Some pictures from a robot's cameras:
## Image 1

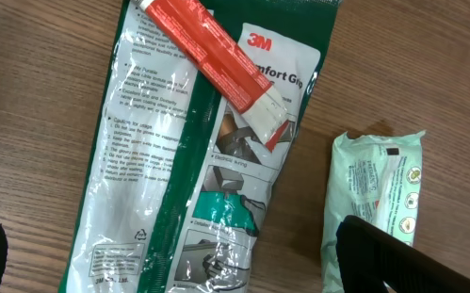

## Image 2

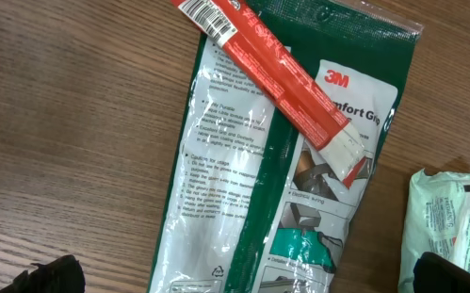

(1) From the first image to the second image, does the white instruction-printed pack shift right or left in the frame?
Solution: right
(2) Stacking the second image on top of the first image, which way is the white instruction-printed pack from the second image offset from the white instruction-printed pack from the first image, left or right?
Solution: right
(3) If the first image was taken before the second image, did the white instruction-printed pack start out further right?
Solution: no
